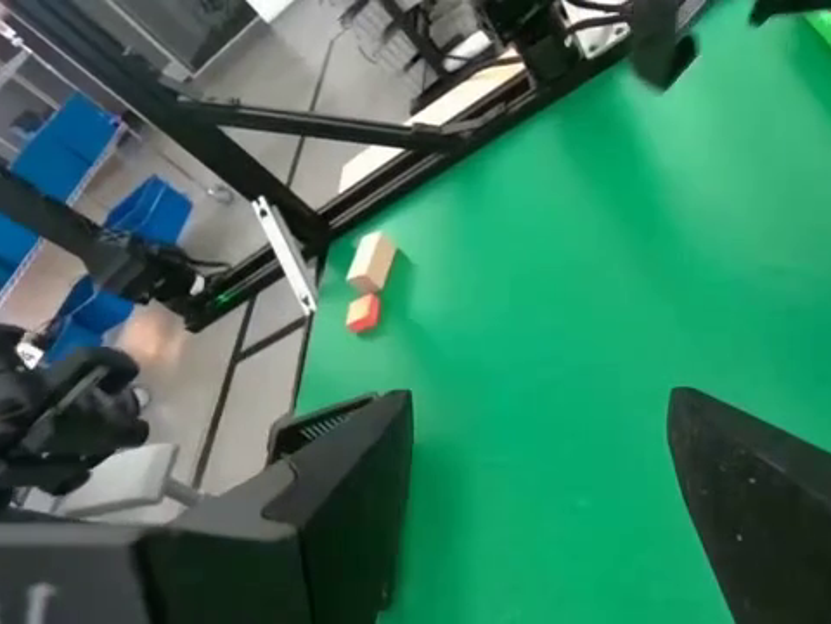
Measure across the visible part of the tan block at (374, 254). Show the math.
True span ~ 6.7 cm
Opposite edges: (362, 292), (382, 233)
Span in pixels = sqrt((382 - 362)**2 + (292 - 233)**2) = 62 px
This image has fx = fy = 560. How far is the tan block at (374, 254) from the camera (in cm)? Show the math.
Distance = focal length * true span / span in pixels = 560 * 6.7 / 62 = 60.5 cm
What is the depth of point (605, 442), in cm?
34.9
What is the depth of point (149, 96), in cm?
56.4
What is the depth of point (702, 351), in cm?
34.5
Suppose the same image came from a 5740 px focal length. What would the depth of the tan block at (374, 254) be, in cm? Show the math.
Distance = focal length * true span / span in pixels = 5740 * 6.7 / 62 = 620.3 cm
